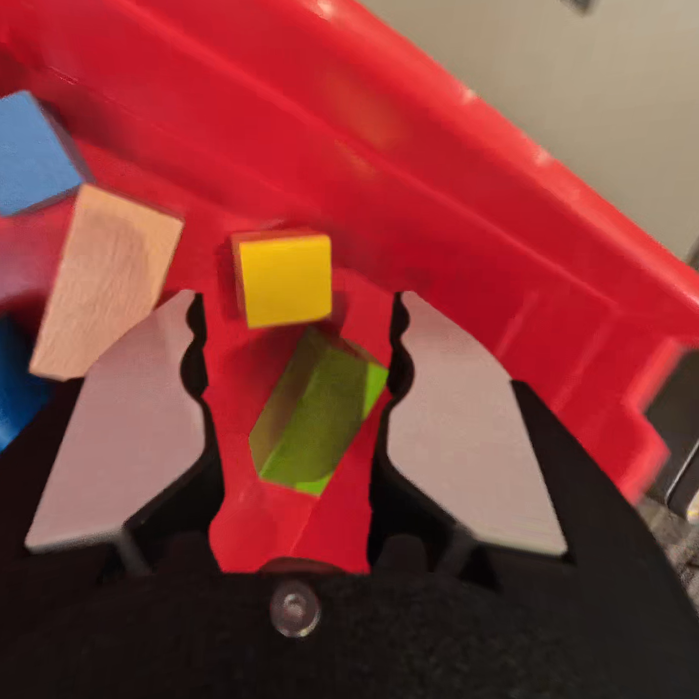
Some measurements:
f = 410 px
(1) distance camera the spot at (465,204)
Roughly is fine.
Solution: It's about 4 inches away.
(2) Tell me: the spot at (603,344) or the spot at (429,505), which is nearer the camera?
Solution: The spot at (429,505), I think.
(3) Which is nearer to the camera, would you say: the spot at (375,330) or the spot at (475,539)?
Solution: Going with the spot at (475,539).
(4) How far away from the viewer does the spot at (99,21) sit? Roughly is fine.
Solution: The camera is 3 inches from the spot at (99,21).
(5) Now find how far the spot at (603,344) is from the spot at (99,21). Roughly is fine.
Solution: I'd say 6 inches.
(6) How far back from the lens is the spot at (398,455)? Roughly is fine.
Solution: I'd say 3 inches.
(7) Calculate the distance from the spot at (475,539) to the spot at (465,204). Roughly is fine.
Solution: Roughly 3 inches.
